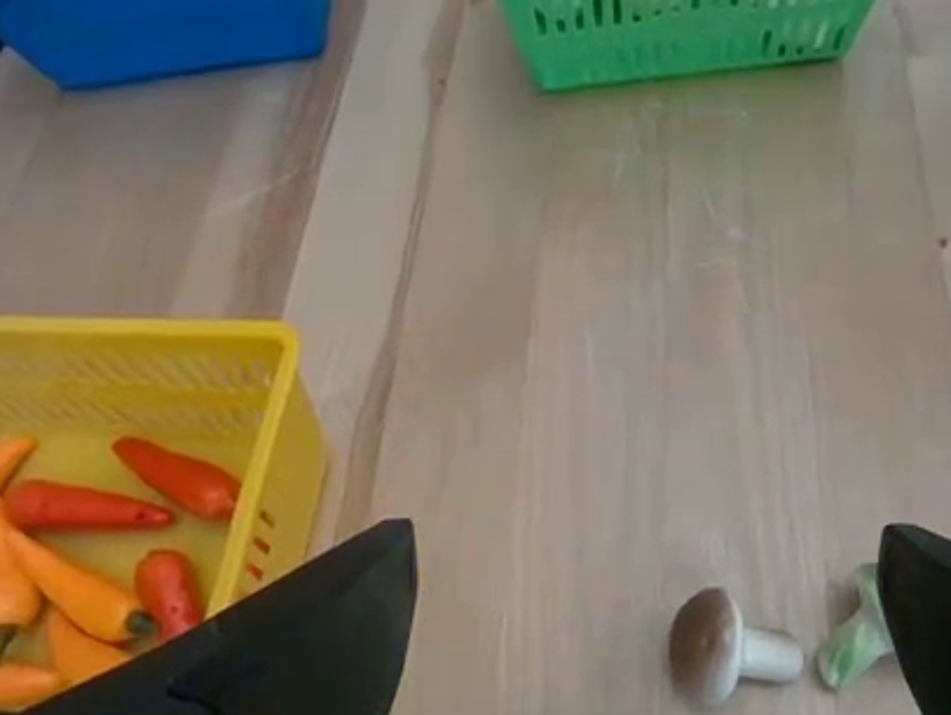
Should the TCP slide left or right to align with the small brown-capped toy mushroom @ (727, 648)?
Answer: Right.
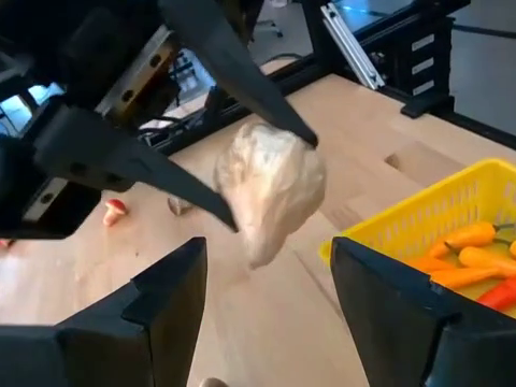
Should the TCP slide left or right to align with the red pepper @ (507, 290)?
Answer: Right.
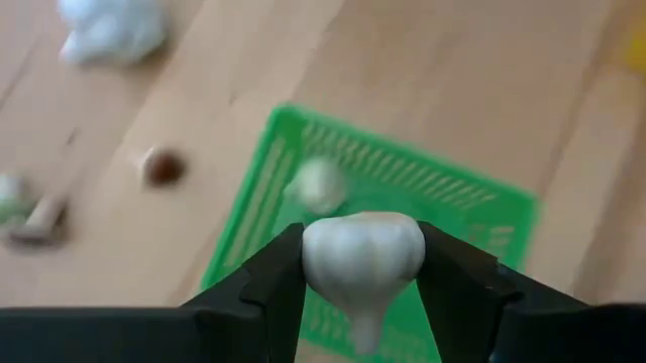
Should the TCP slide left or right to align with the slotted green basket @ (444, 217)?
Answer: Right.
